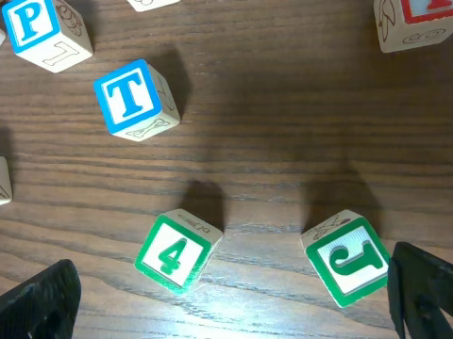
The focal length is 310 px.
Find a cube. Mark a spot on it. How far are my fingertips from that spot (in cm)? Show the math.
Where the fingertips would meet: pixel (224, 280), depth: about 9.5 cm
Cube: pixel (346, 253), depth: about 13.1 cm
Ahead = object depth - fingertip depth = 13.1 - 9.5 = 3.6 cm
Right of the fingertips: about 5.2 cm
Down from the fingertips: about 0.2 cm
Total distance = sqrt(ahead^2 + right^2 + down^2) = sqrt(3.6^2 + 5.2^2 + 0.2^2) = 6.3 cm
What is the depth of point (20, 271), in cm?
19.2
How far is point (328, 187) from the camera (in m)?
0.16
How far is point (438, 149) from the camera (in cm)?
15.4
